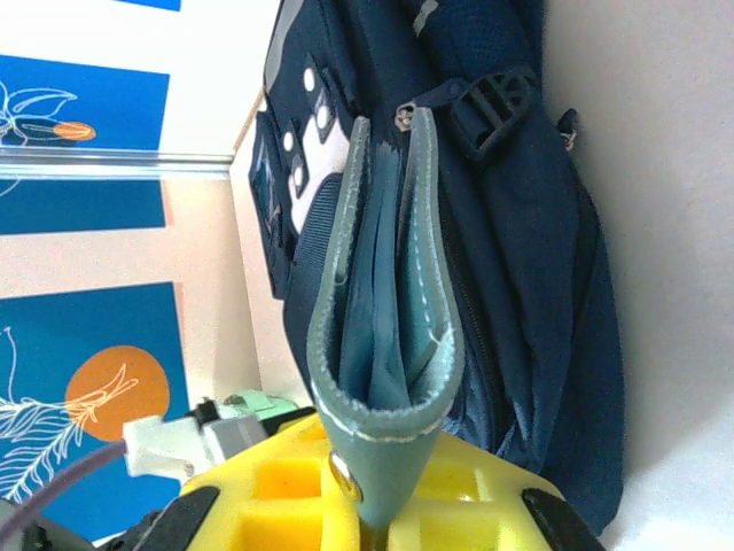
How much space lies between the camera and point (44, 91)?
634mm

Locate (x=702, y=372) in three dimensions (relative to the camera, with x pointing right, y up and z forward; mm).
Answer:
(152, -44, 201)

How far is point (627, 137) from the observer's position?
0.220 m

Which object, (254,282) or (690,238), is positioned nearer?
(690,238)

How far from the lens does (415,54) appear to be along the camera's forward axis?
242 mm

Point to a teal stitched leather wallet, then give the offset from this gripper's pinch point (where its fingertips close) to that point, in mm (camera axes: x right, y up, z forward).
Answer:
[383,320], offset (2, 27, -24)

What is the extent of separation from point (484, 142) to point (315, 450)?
0.580ft

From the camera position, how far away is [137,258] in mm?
837

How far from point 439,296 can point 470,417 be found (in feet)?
0.540

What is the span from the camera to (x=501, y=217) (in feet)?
0.692

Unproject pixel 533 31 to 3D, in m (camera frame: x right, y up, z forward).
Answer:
(0.093, 0.134, 0.245)

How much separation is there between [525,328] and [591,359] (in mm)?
44

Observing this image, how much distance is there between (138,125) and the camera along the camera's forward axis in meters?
0.759

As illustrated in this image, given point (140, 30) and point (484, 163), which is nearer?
point (484, 163)

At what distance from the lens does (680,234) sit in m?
0.203

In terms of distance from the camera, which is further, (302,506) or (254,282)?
(254,282)

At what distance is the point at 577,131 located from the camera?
0.243m

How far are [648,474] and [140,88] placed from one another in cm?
75.1
